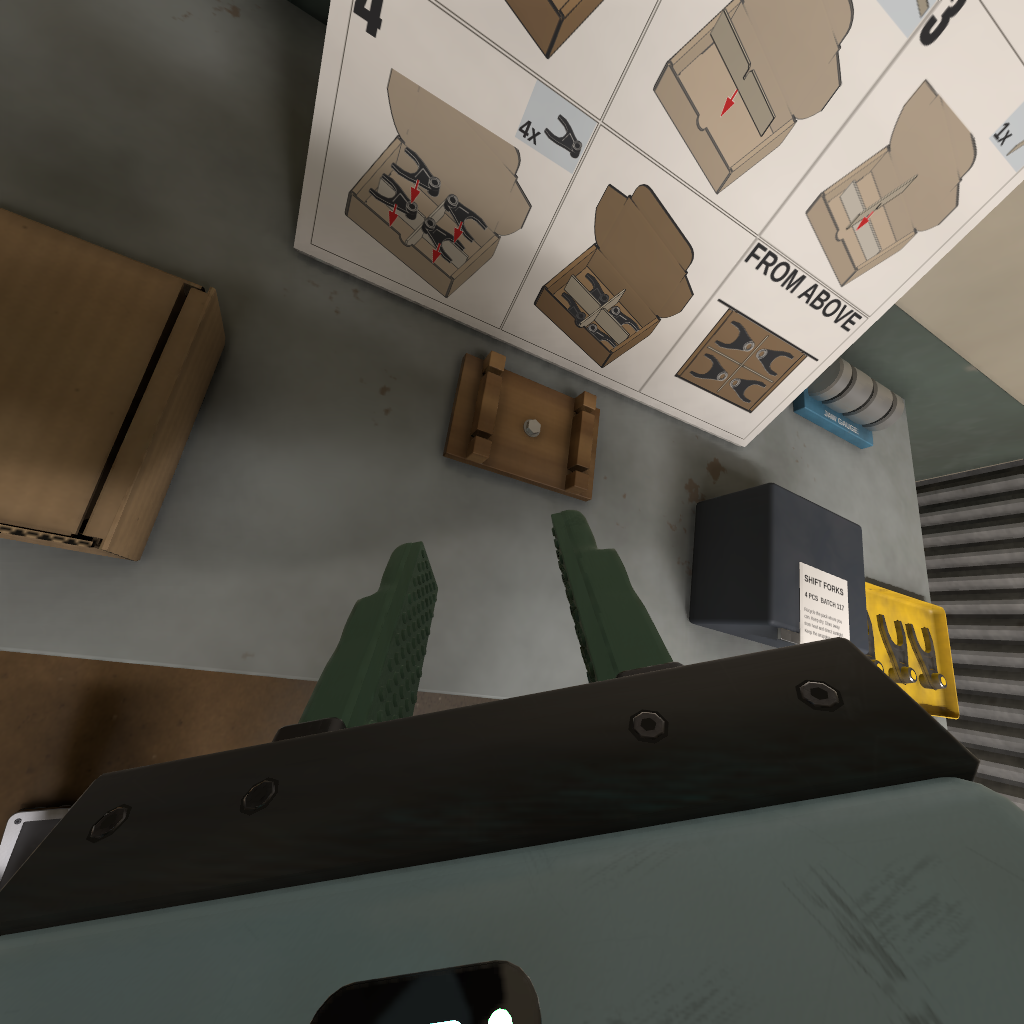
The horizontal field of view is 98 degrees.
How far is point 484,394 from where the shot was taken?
305 mm

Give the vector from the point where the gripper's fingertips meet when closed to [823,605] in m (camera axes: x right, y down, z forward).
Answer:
(0.242, 0.057, 0.186)

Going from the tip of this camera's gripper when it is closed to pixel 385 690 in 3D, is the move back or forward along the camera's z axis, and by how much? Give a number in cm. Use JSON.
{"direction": "back", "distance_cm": 5.9}

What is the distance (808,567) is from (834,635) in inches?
2.12

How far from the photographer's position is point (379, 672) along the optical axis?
0.094 m

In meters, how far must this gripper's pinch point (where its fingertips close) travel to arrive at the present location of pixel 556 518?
0.026

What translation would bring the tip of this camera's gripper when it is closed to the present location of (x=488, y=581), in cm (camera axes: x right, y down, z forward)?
(-0.9, 3.3, 15.0)

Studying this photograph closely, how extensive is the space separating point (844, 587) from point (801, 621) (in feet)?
0.219

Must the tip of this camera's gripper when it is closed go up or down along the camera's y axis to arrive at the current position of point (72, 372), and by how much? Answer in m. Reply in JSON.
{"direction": "up", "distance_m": 0.072}

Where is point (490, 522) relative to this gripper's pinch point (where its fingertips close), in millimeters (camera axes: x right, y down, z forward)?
(-8, -6, 160)

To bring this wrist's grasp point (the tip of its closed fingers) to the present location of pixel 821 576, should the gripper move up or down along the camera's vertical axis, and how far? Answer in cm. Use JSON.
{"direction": "down", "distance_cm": 3.6}

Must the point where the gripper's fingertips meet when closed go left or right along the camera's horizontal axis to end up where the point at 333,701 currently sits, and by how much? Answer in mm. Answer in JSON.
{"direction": "left", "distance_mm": 29}

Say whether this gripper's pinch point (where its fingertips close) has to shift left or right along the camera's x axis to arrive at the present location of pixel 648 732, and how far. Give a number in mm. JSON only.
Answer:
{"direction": "right", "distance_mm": 23}

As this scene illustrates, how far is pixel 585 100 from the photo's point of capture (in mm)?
248

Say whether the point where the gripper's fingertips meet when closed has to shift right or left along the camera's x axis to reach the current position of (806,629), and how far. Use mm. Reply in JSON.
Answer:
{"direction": "right", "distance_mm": 219}

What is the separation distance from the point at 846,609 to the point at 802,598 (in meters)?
0.055

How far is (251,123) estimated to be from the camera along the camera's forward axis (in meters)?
0.293

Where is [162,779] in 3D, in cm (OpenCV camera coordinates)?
(-5.0, 3.8, 6.3)

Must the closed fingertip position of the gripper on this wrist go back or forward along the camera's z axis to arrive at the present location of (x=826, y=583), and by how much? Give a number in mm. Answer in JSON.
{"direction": "forward", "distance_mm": 193}

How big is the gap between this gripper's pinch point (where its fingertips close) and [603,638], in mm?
69
